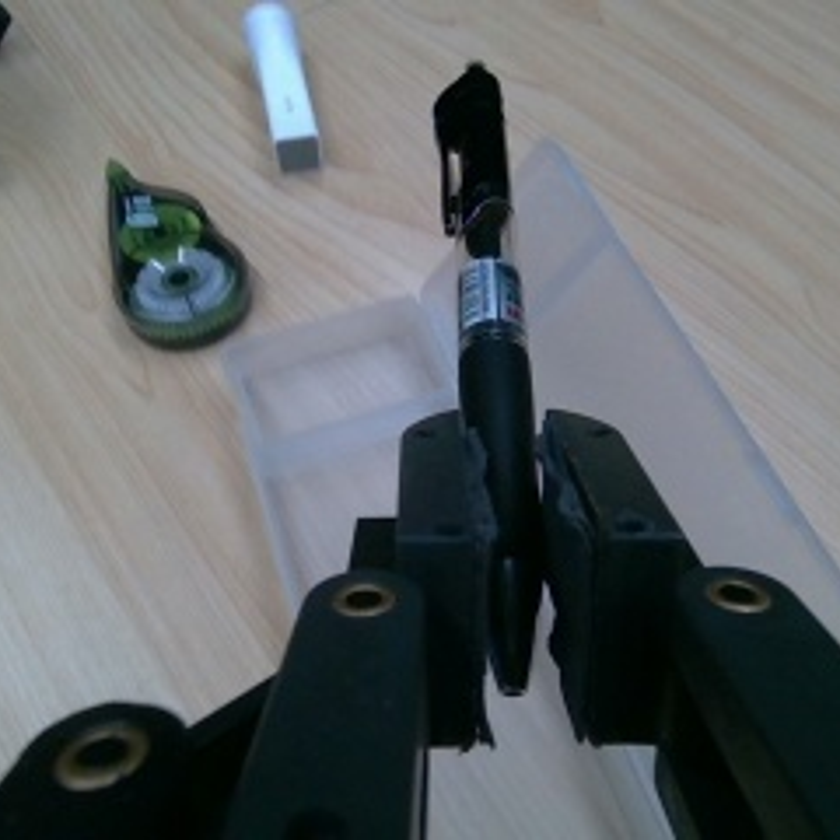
Please work out how wide the green correction tape dispenser is. Measure in centimeters. 4.2
Of the black pen and the green correction tape dispenser, which lies nearer to the camera? black pen
